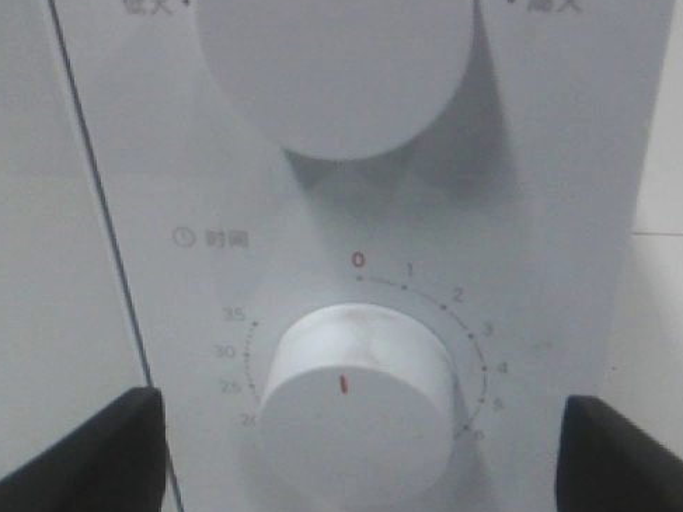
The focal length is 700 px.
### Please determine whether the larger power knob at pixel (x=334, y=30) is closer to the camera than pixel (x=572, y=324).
Yes.

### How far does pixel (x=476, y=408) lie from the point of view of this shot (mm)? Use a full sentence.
Pixel (x=476, y=408) has a depth from the camera of 139 mm.

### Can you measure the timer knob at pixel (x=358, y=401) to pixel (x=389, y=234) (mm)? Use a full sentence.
Pixel (x=389, y=234) lies at a distance from the timer knob at pixel (x=358, y=401) of about 29 mm.

